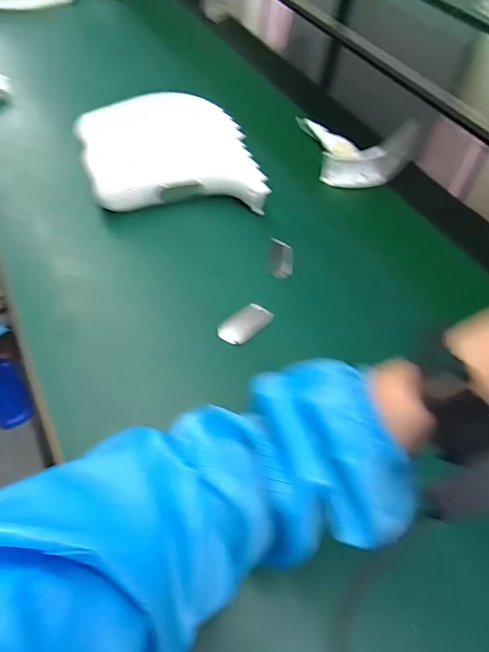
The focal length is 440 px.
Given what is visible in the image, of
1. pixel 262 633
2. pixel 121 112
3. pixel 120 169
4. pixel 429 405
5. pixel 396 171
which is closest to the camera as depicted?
pixel 429 405

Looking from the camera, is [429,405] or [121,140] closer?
[429,405]

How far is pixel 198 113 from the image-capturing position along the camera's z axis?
2.036 feet

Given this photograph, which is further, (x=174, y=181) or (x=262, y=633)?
(x=174, y=181)

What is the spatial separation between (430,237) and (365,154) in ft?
0.504

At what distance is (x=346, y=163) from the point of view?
627mm

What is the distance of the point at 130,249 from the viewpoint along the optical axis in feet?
1.885

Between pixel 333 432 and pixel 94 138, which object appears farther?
pixel 94 138

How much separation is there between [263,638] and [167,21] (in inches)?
44.81

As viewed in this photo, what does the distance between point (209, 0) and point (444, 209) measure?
27.65 inches

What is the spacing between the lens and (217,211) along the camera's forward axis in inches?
22.66

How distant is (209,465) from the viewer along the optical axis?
24.9cm

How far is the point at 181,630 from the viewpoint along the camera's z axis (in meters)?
0.216

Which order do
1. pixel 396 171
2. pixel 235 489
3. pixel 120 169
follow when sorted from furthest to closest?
pixel 396 171 → pixel 120 169 → pixel 235 489

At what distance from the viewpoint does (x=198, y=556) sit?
0.229 m

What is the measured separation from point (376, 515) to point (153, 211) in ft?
1.523

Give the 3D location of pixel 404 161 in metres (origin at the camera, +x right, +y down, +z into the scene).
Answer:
(0.249, -0.256, 0.680)

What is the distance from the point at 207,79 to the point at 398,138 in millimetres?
437

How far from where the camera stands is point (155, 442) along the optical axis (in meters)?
0.262

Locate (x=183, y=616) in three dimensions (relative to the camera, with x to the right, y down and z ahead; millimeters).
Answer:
(-30, 145, 218)

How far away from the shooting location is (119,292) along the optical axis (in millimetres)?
587

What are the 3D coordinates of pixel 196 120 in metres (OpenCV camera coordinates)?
(-0.067, -0.288, 0.611)

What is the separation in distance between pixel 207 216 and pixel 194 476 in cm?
40.5
